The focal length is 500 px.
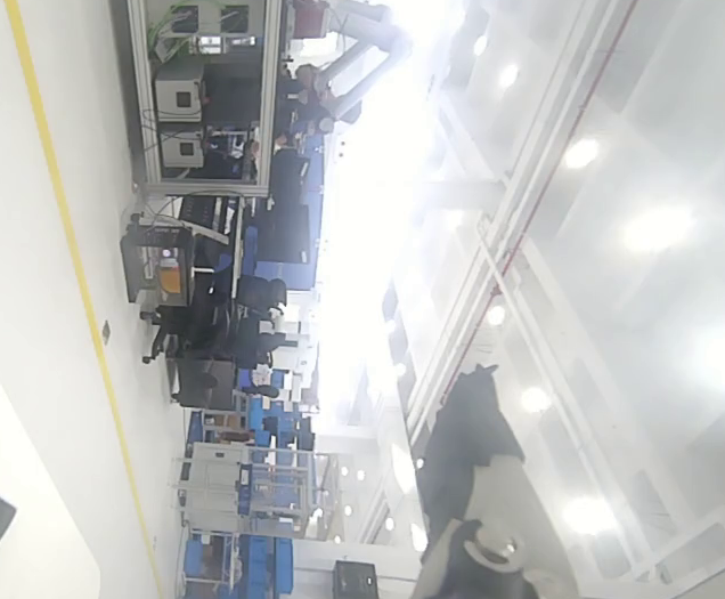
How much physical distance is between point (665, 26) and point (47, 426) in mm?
6030

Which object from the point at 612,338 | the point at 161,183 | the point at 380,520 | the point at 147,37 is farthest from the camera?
the point at 380,520

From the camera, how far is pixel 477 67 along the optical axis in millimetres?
7277

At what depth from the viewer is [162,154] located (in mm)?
3405

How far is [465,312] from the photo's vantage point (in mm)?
7066

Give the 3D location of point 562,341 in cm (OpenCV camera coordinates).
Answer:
(187.9, 49.9, 610.5)

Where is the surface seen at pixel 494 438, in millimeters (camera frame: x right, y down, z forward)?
(24, 28, 111)

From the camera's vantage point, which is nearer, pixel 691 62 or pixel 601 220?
pixel 691 62

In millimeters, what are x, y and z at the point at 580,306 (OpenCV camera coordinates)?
(2012, 140, 6093)

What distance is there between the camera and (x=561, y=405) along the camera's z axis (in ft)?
19.08

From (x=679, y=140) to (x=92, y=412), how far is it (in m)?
5.15

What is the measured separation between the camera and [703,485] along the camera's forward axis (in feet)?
16.00

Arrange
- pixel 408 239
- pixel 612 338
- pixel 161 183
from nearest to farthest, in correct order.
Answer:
pixel 161 183
pixel 612 338
pixel 408 239

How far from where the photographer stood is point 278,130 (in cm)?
378.3

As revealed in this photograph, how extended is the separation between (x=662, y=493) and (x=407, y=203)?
12.659ft

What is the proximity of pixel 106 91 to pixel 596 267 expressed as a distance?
4864mm

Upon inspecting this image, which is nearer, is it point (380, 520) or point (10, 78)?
point (10, 78)

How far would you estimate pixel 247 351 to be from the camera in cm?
437.2

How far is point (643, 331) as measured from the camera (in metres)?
5.41

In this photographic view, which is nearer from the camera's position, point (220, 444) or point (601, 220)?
point (220, 444)

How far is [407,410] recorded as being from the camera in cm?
738.6

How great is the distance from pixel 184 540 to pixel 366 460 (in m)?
2.62

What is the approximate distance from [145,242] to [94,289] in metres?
0.72
